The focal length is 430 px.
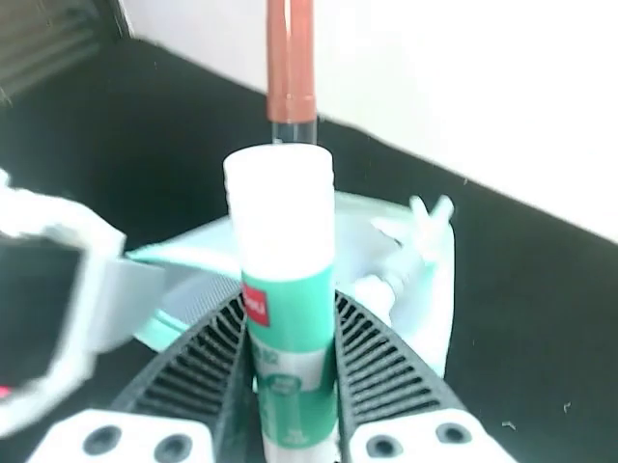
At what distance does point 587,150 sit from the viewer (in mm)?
438

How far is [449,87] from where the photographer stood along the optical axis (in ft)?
1.592

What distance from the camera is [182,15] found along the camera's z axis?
652 mm

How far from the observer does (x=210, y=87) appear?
58.9 cm

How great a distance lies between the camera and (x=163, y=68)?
2.022 feet

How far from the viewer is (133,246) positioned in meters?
0.429

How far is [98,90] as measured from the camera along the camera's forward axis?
0.586 meters

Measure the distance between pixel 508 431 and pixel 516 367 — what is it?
0.170 ft

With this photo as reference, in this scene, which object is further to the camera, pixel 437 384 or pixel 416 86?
pixel 416 86

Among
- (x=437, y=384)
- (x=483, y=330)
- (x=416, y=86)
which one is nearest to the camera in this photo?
(x=437, y=384)

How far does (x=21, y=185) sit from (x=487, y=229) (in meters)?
0.502

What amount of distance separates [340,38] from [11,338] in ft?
1.610

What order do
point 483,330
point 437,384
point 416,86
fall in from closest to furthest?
point 437,384 → point 483,330 → point 416,86

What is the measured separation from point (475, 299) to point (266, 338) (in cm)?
32.8

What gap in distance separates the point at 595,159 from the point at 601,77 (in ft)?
0.282

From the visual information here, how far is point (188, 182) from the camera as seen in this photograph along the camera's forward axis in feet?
1.574

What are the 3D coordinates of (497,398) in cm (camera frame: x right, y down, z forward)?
(13.6, 12.9, 33.7)

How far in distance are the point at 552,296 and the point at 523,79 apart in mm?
212

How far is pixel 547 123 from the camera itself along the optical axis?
1.451ft

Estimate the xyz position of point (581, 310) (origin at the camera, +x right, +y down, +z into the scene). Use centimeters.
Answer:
(22.9, 6.9, 38.4)

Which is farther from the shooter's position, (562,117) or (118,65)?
(118,65)

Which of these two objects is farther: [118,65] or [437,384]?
[118,65]

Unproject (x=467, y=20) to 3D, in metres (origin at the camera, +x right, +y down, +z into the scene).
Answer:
(0.145, -0.210, 0.434)
